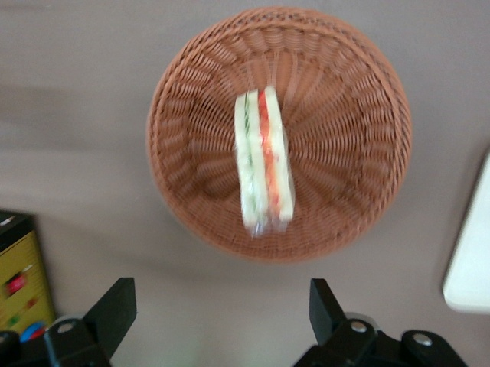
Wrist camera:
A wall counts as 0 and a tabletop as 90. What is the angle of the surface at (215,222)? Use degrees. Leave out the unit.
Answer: 35
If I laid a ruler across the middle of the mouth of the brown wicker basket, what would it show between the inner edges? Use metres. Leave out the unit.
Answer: 0.27
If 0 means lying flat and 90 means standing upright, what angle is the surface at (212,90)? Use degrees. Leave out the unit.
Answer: 7
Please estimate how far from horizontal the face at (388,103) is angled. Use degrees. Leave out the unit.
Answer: 66
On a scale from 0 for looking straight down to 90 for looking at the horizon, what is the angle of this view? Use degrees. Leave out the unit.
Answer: 23
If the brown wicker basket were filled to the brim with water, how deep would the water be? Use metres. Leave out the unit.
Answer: 0.05
